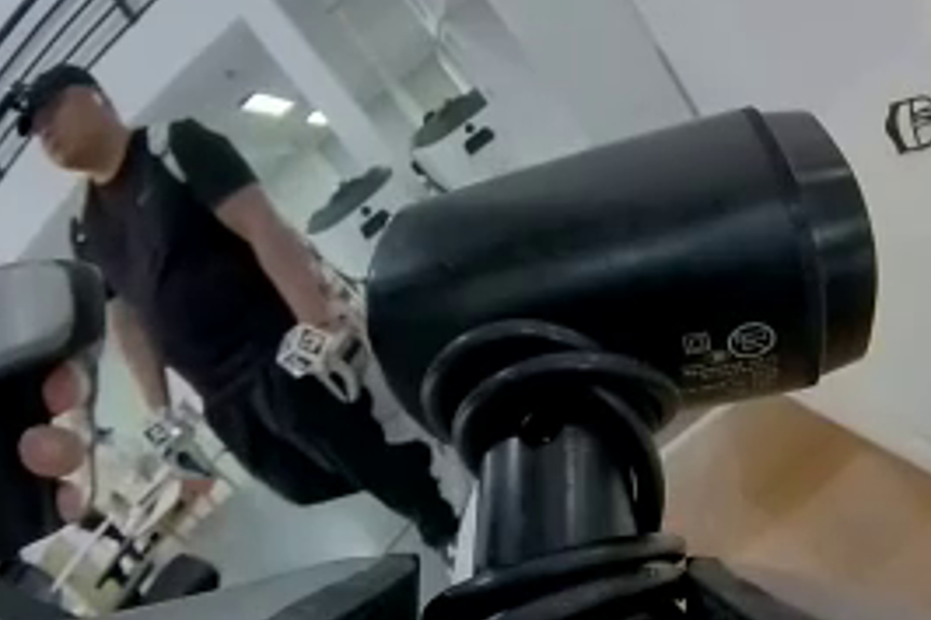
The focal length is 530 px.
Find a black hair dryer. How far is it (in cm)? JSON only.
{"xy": [628, 278], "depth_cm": 11.3}
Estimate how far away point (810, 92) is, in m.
0.745
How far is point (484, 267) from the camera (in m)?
0.120
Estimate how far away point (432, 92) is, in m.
3.548
